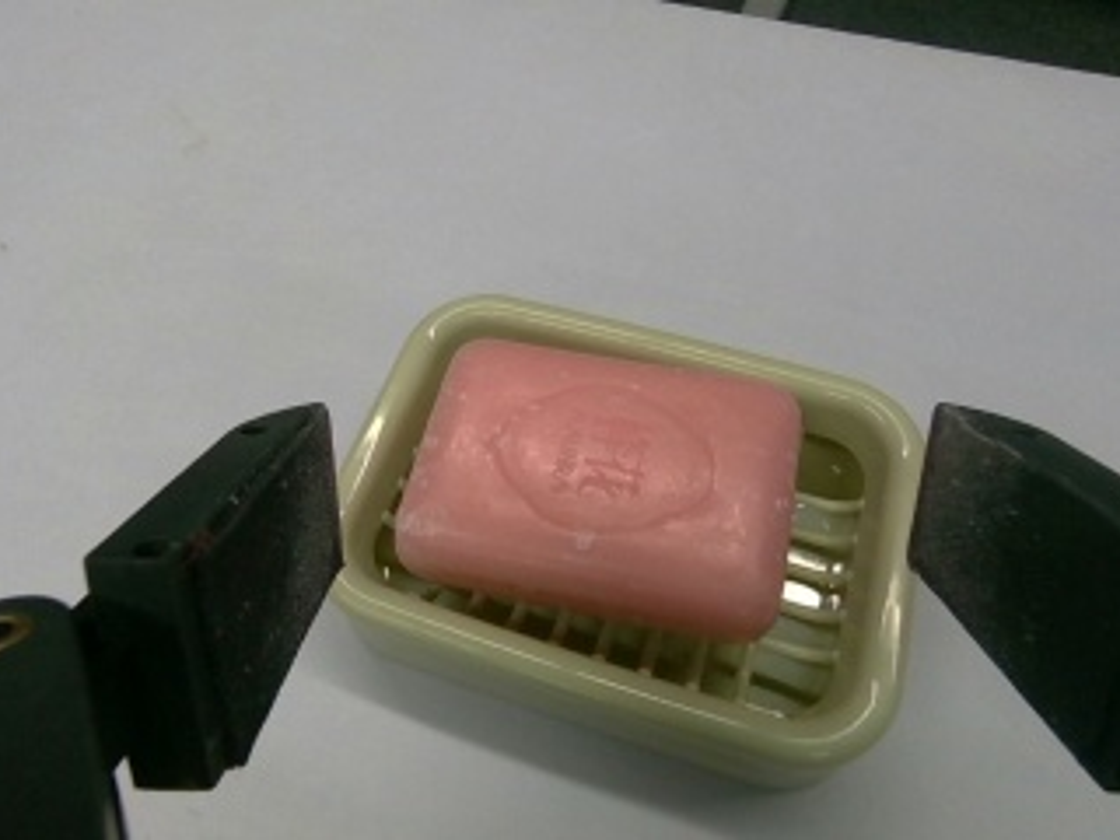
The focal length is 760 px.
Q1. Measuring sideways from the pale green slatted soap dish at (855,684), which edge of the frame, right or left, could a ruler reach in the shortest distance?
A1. right

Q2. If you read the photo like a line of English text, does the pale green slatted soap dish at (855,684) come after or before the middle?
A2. after

